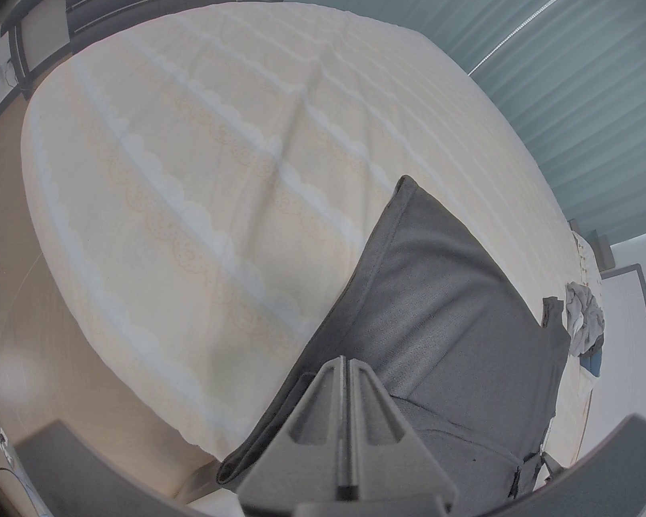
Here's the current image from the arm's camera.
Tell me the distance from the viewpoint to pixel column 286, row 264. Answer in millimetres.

I'd estimate 137 mm.

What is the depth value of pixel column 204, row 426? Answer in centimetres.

I'd say 9.7 cm.

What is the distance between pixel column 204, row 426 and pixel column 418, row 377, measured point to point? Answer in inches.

I get 6.2 in.

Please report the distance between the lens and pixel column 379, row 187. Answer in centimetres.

The camera is 18.4 cm from pixel column 379, row 187.

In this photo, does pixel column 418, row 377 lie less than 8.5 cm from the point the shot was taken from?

No

